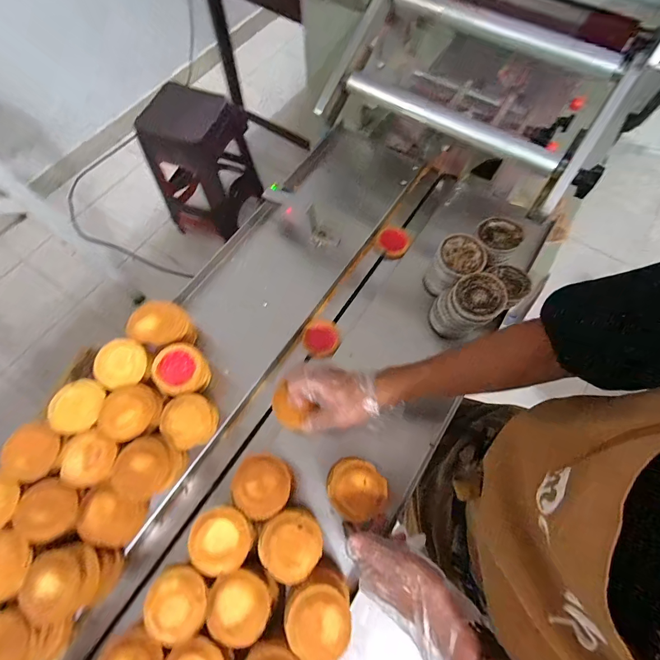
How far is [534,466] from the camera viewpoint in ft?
1.025

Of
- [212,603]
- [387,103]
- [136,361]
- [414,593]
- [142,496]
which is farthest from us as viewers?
[387,103]

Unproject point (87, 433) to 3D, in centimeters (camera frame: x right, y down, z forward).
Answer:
(-32.6, 13.9, 46.6)

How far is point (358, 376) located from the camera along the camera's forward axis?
0.470 metres

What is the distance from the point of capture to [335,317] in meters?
0.638

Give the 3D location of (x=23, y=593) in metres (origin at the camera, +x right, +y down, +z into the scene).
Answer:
(-0.351, 0.302, 0.398)

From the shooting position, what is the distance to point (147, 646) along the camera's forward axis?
1.255 ft

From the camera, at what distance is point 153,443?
0.460m

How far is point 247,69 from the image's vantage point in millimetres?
1777

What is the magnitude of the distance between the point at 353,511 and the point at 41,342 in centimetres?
145.6

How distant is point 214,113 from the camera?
1.339 m

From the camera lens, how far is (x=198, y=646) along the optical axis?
0.378 meters

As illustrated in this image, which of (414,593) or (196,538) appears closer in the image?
(414,593)

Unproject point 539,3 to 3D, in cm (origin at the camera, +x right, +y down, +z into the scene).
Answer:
(33.9, -52.7, 56.0)

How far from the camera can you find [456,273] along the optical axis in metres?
0.547

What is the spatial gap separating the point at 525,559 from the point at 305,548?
238 mm

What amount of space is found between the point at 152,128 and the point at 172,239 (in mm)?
474

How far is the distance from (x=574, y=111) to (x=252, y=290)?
0.991m

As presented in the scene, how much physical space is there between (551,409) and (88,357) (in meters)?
1.013

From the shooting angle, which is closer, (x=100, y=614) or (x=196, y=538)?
(x=196, y=538)

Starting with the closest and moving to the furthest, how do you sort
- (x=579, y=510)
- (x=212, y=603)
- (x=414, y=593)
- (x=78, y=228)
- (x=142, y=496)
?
(x=579, y=510) → (x=414, y=593) → (x=212, y=603) → (x=142, y=496) → (x=78, y=228)

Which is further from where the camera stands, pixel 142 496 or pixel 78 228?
pixel 78 228

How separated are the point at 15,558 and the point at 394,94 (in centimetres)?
82.2
